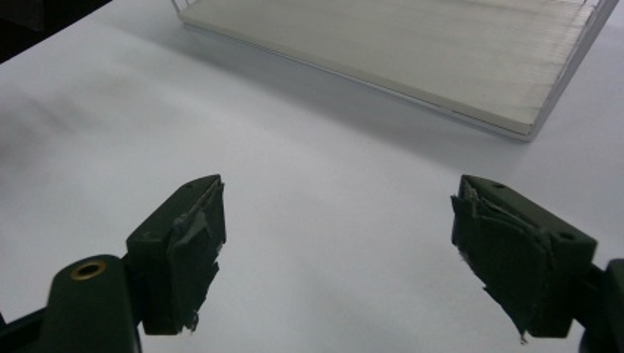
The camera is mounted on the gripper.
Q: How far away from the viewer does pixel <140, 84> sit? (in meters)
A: around 0.332 meters
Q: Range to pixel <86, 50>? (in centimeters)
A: around 38.9 centimeters
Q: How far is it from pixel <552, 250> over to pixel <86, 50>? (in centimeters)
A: around 48.9 centimeters
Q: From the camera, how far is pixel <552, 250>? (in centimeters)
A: around 6.4 centimeters
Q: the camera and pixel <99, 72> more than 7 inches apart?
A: yes
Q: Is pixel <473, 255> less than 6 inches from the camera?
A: yes
